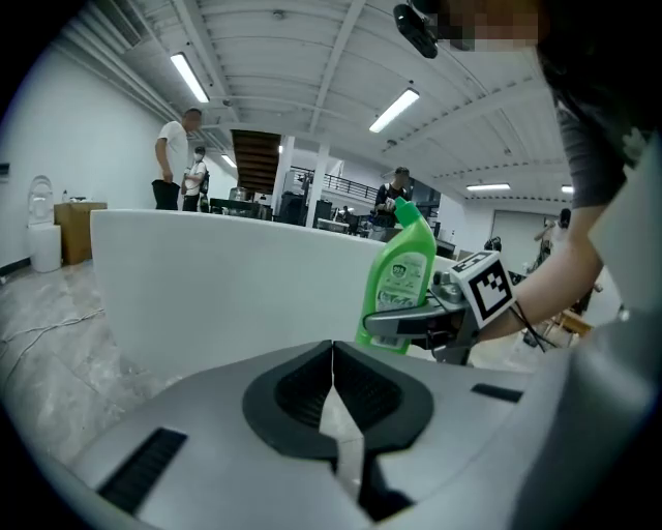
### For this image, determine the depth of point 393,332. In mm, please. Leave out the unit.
173

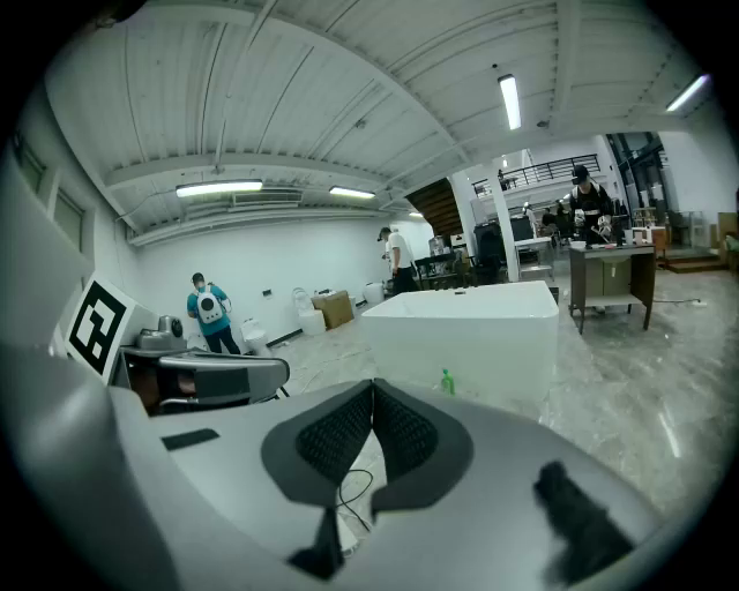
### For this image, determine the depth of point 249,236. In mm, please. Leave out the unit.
2959

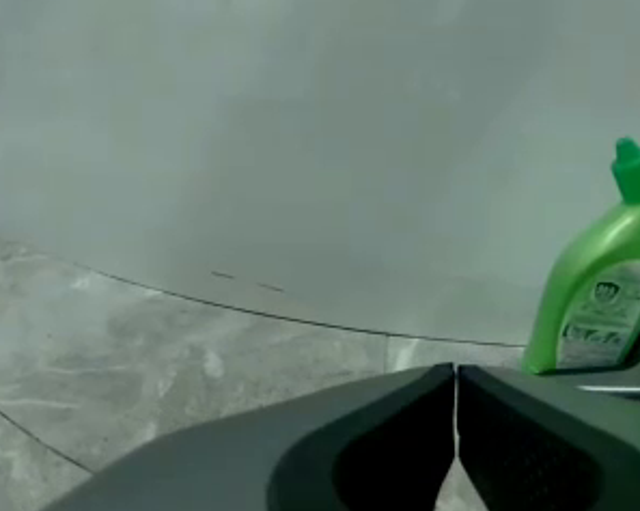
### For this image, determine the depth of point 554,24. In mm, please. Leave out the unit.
163

